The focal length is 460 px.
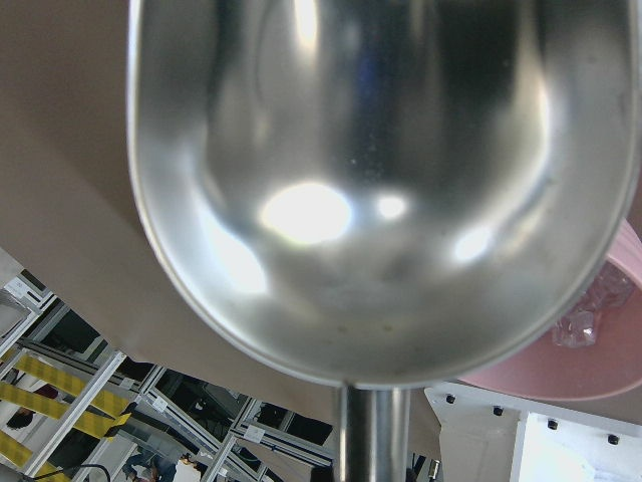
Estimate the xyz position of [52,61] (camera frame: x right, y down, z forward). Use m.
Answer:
(-0.277, -0.183, 0.475)

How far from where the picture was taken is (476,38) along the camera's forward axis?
9.6cm

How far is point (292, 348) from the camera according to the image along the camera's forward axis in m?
0.098

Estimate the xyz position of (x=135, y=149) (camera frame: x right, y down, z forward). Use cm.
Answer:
(-4.0, -1.9, 9.9)

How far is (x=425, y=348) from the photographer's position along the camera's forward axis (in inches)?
3.83

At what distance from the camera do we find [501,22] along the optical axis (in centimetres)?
9.4

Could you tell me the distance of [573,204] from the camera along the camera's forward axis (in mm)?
97

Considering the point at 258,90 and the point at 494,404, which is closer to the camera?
the point at 258,90

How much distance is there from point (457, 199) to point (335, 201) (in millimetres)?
27

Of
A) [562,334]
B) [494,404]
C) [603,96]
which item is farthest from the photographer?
[494,404]

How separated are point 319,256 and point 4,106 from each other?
2.178ft

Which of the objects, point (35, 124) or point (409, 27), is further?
point (35, 124)

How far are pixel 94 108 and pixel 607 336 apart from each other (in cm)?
52.4

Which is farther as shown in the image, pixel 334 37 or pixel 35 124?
pixel 35 124

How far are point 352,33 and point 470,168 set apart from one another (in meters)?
0.039

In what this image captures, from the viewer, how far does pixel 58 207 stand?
2.489ft

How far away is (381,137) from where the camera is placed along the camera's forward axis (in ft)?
0.335

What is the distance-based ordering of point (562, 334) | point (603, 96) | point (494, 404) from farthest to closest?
1. point (494, 404)
2. point (562, 334)
3. point (603, 96)

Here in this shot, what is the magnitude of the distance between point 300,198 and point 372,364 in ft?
0.128

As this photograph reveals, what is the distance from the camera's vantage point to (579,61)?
96 mm

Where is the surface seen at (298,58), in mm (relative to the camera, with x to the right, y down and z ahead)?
(-5, -40, 102)

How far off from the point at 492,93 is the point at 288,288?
0.199ft

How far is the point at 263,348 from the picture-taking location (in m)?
0.098
